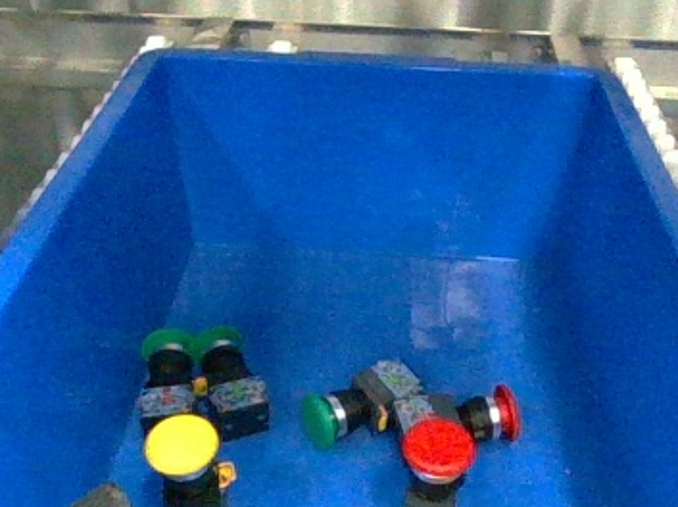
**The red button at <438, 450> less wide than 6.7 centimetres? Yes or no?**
Yes

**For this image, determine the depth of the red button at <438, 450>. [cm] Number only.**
43.6

